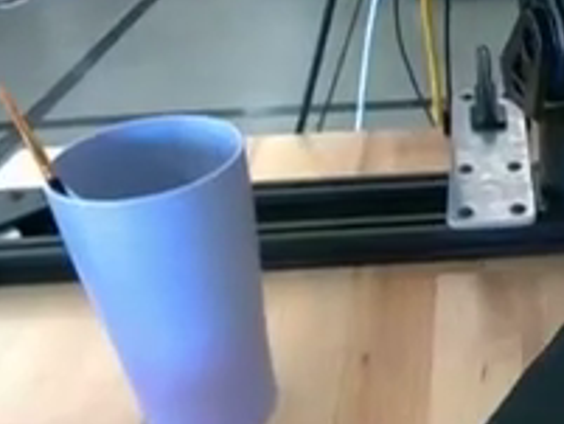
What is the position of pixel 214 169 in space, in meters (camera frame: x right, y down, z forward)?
(-0.025, -0.018, 0.398)

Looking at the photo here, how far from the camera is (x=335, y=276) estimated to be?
52.1cm

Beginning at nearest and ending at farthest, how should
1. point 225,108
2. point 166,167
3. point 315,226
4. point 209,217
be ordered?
point 209,217 < point 166,167 < point 315,226 < point 225,108

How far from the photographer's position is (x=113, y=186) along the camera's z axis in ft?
1.32

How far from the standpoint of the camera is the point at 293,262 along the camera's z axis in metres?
0.54

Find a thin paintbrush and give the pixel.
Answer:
[35,147]

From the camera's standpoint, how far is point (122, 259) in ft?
1.21

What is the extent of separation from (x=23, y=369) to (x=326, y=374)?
0.508ft

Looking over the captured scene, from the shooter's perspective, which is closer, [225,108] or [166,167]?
[166,167]

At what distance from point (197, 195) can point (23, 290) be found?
240 mm

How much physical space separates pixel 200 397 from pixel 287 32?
10.525ft

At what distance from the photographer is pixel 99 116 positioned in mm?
3071

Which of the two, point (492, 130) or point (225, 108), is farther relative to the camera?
point (225, 108)

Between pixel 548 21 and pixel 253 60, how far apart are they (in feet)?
9.64

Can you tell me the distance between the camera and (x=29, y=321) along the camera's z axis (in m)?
0.54

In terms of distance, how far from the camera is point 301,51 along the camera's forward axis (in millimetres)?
3327

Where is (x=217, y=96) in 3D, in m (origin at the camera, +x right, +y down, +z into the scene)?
(-0.189, -0.371, 3.085)

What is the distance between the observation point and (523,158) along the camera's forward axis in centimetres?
55.8
